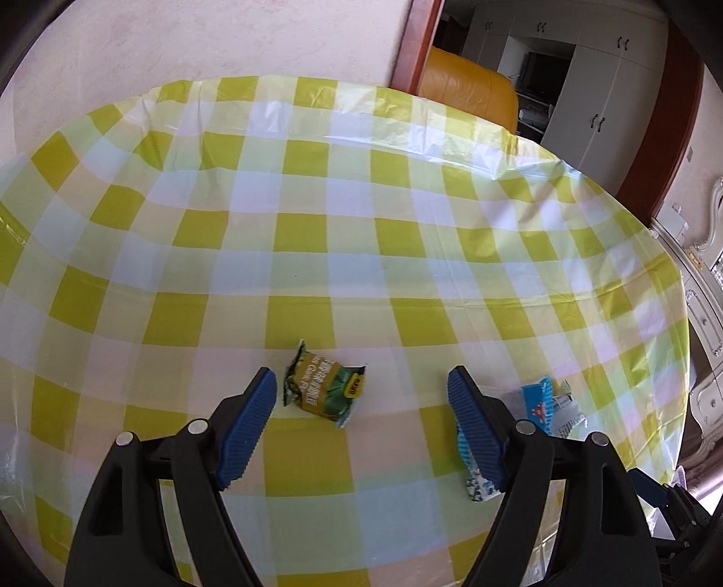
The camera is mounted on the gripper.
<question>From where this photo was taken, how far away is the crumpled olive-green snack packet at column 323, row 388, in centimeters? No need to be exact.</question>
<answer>approximately 17 cm</answer>
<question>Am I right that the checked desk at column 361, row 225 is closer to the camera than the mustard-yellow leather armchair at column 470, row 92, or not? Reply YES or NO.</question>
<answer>YES</answer>
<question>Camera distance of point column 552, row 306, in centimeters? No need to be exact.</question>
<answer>approximately 30 cm</answer>
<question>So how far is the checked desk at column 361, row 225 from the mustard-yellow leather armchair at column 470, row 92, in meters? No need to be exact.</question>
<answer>approximately 1.15 m</answer>
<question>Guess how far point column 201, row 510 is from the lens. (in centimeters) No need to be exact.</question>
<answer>approximately 4 cm</answer>
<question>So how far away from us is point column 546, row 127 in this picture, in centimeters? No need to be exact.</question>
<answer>approximately 168 cm</answer>
